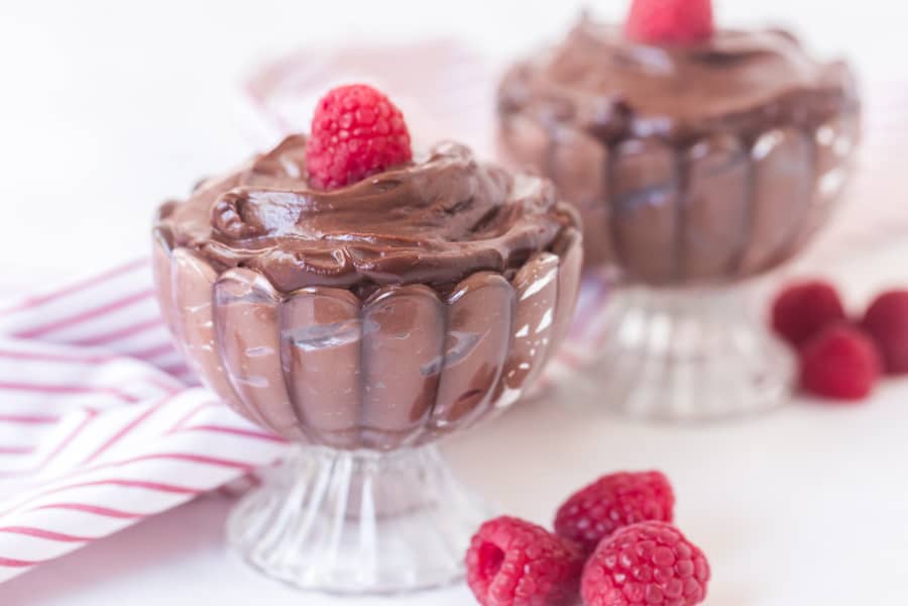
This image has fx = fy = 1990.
- what length is the chocolate mousse swirl at <367, 220>
1. 2.9 inches
2. 4.2 inches
- 1
- what length is the glass pedestal base at <358, 521>
1. 1.0 inches
2. 2.0 inches
- 2
- what length is the red raspberry at <614, 506>
1. 0.5 inches
2. 0.9 inches
- 2
- Give me the range from the camera to the glass pedestal base at <358, 521>.
1. 8.6 inches
2. 15.3 inches
- 2
- Tell me the distance from the viewpoint to the chocolate mousse swirl at <367, 220>.
1. 14.0 inches
2. 7.6 inches
- 1
- Calculate the distance from the glass pedestal base at <358, 521> to the red raspberry at <614, 506>.
1. 1.2 inches
2. 2.0 inches
3. 0.7 inches
- 2
